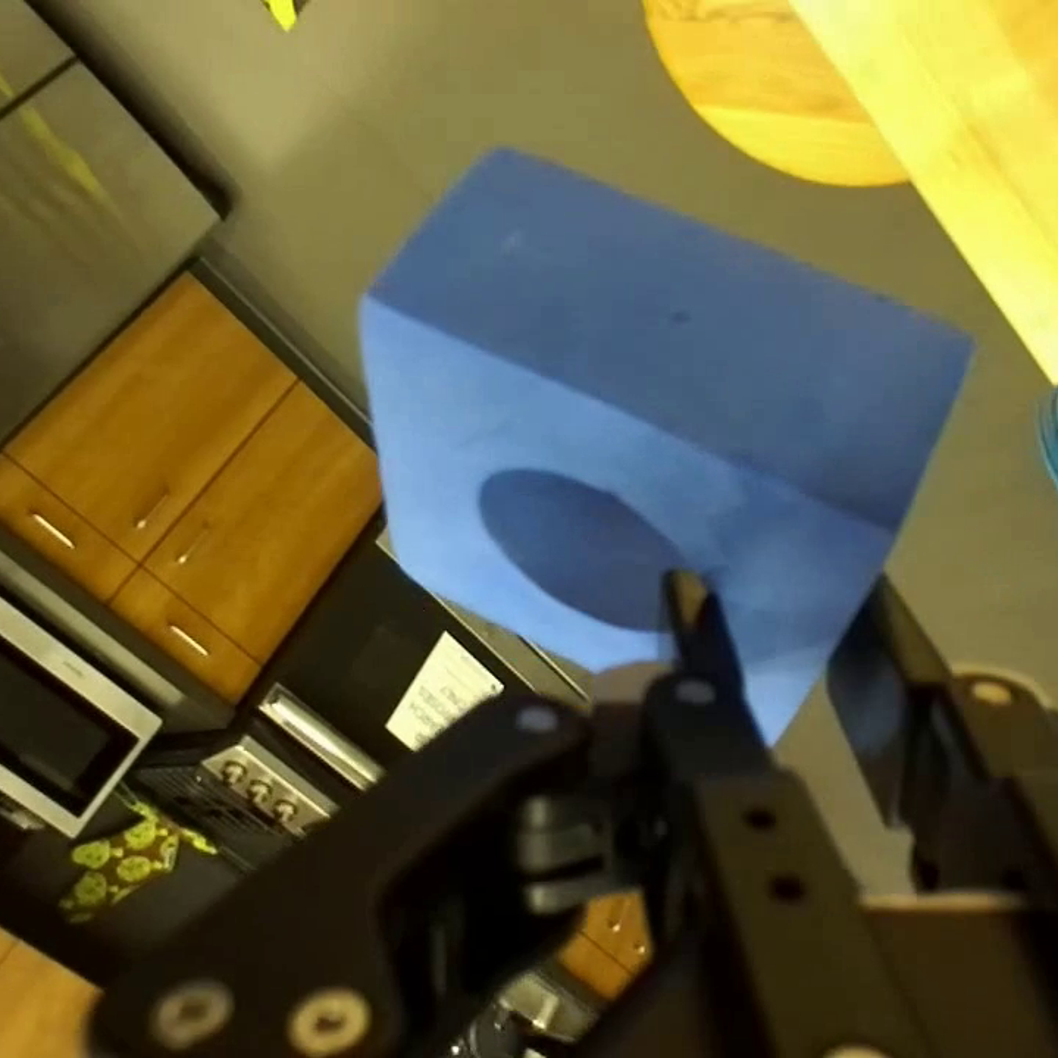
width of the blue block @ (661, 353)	8.0cm.
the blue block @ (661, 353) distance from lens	14.8cm.
